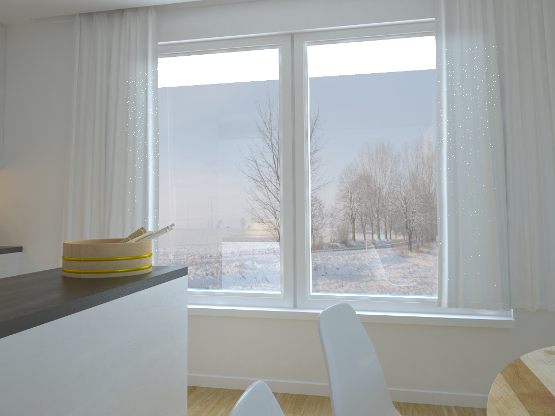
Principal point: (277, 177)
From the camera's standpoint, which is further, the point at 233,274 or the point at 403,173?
the point at 233,274

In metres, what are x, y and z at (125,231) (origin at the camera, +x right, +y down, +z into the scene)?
(-1.08, 0.38, 3.40)

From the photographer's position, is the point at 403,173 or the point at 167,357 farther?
the point at 403,173

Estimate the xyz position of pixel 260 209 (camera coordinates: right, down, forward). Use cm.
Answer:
(-12, 22, 341)

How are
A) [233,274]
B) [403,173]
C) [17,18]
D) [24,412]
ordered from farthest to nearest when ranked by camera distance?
[17,18]
[233,274]
[403,173]
[24,412]

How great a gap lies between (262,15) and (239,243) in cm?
162

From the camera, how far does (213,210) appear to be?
3.48 meters

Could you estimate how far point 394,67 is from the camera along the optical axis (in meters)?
3.26

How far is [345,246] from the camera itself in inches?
128

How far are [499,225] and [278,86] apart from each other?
1.71 m

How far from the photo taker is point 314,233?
3314 millimetres

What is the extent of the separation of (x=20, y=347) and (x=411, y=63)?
111 inches

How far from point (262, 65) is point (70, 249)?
1998mm

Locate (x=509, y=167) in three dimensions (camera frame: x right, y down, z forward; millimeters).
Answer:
(1402, -64, 2903)

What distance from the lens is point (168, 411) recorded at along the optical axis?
207 cm

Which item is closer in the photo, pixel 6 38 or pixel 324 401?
pixel 324 401

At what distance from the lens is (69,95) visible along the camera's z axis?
12.1 feet

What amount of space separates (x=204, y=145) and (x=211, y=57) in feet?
2.17

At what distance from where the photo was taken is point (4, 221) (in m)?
3.75

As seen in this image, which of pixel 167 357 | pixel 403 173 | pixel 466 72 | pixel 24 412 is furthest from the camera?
pixel 403 173

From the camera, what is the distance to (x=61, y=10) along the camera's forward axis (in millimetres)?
3543

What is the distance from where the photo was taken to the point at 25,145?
375cm

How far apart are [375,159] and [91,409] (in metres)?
2.30
